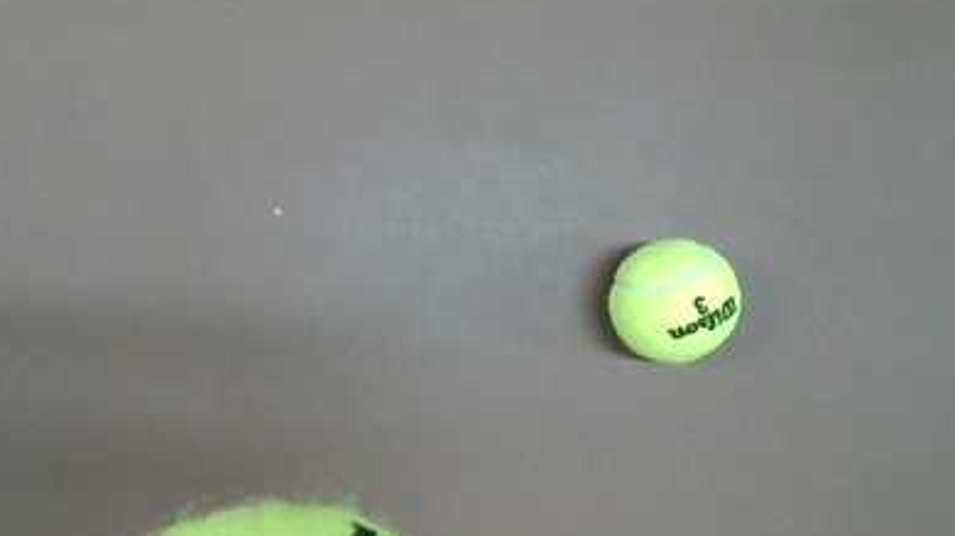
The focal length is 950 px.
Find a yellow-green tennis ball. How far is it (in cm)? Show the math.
Position in the image: (677, 290)
Edges: (608, 299), (740, 299)
Size in the image = 740 - 608 = 132 px
True size: about 6.8 cm
Distance = focal length * true size / size in the image = 950 * 6.8 / 132 = 48.9 cm
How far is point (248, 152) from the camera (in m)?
0.547
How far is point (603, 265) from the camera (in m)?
0.551
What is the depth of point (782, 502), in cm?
55.5
